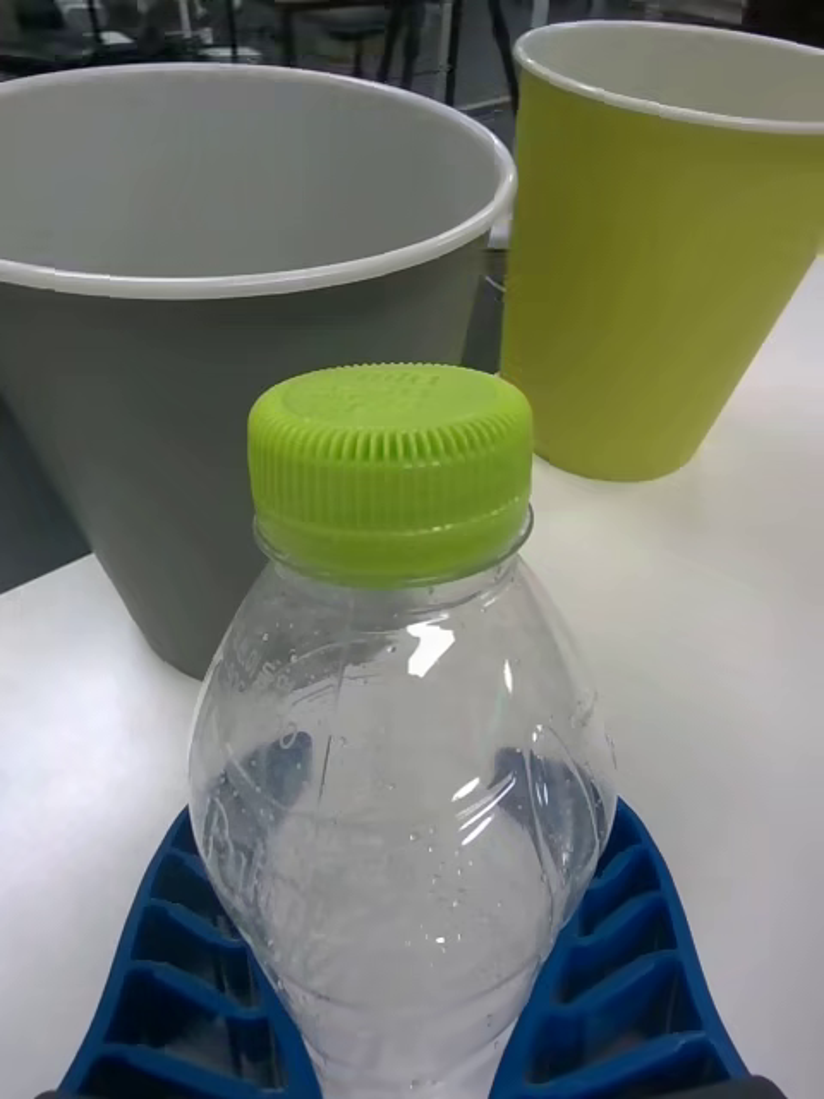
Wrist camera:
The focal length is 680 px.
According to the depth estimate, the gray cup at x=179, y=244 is 332 millimetres from the camera.
